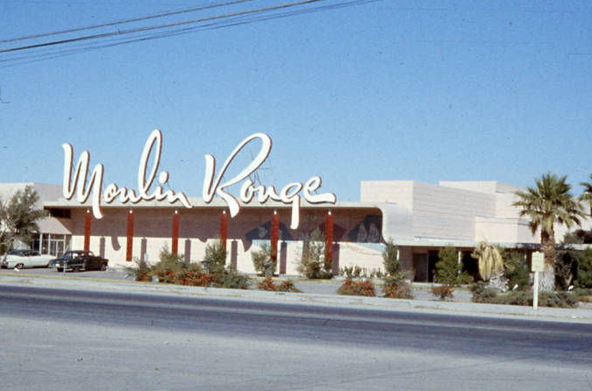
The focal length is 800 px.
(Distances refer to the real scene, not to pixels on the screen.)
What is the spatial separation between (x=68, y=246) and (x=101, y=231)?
4.06m

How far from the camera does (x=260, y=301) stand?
32870 millimetres

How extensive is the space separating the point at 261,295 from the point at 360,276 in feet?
55.8

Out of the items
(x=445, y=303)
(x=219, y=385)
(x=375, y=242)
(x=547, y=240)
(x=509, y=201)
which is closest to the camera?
(x=219, y=385)

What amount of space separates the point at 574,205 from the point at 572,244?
6949 millimetres

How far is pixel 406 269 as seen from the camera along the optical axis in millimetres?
51371

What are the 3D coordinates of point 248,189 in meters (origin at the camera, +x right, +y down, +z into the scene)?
(-3.20, -0.38, 53.61)

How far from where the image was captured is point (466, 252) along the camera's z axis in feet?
163

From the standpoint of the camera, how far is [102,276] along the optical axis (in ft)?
159

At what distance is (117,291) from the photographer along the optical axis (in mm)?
35642

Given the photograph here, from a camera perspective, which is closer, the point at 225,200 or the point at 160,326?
the point at 160,326

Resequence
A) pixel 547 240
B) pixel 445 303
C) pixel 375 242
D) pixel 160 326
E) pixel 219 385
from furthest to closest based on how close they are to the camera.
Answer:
pixel 375 242 > pixel 547 240 > pixel 445 303 > pixel 160 326 > pixel 219 385

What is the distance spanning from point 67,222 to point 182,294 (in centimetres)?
3440

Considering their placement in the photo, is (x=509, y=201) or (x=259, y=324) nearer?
(x=259, y=324)

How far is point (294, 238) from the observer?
184 ft

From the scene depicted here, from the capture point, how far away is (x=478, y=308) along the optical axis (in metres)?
30.9

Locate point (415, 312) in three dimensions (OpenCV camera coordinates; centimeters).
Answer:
(428, 421, 2867)

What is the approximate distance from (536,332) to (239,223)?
128 feet

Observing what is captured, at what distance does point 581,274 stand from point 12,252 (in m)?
38.5

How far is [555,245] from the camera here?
45472 millimetres

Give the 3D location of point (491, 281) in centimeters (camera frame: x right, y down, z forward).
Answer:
(1086, 481, 4449)

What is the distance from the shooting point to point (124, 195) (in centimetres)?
5874

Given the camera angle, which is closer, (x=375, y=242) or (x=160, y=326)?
(x=160, y=326)
